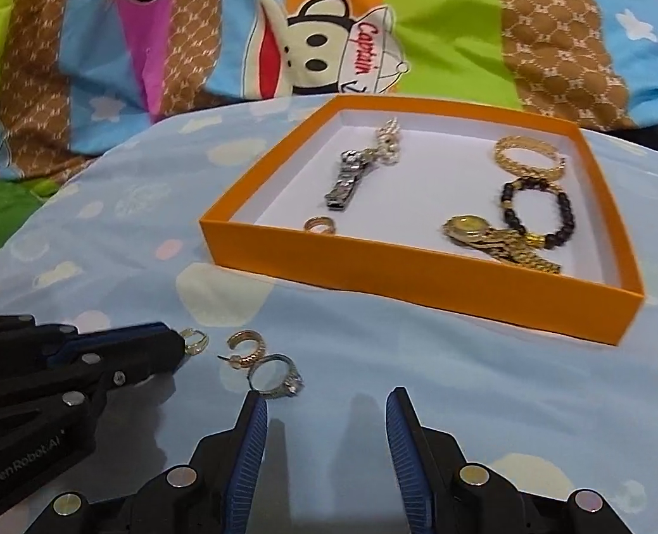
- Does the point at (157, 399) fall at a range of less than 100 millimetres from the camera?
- no
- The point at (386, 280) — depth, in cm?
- roughly 16.6 centimetres
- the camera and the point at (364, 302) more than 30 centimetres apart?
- no
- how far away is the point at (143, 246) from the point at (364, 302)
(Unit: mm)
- roughly 154 millimetres
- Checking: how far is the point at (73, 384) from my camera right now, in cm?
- roughly 9.9 centimetres
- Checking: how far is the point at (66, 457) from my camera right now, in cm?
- roughly 7.9 centimetres
